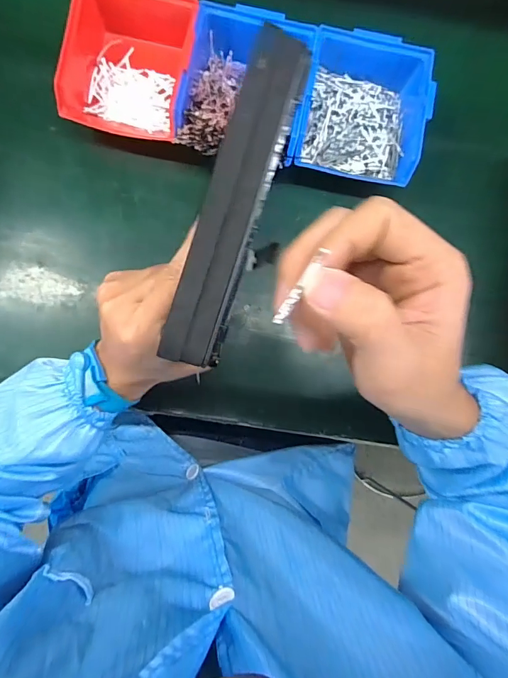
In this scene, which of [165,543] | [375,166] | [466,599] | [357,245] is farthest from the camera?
[375,166]

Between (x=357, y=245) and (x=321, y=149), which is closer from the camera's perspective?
(x=357, y=245)

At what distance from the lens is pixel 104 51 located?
450mm

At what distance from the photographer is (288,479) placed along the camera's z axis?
0.53 meters

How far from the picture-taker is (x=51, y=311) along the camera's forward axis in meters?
0.43

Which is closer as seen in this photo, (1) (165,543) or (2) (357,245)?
(2) (357,245)

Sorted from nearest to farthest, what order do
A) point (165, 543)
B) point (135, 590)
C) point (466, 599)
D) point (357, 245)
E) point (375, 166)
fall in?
point (357, 245) < point (466, 599) < point (135, 590) < point (165, 543) < point (375, 166)

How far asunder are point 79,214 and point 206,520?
1.135 ft

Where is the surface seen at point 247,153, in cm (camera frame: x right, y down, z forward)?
(-0.3, -8.0, 17.6)

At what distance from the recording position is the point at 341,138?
43.5 cm

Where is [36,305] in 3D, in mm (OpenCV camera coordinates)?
(-229, -35, 427)

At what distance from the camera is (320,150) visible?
43.7 cm

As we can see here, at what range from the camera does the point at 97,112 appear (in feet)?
1.46

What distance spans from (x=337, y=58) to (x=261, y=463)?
479 millimetres

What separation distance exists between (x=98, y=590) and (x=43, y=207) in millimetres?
375

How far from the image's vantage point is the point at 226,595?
11.56 inches

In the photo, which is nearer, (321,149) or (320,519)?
(321,149)

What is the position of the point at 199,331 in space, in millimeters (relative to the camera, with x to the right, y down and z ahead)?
(-25, -3, 184)

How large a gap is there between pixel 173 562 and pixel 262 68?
14.15 inches

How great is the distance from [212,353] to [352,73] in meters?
0.43

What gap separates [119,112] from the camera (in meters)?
0.45

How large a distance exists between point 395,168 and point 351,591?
1.316 feet

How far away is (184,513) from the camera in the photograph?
402 mm
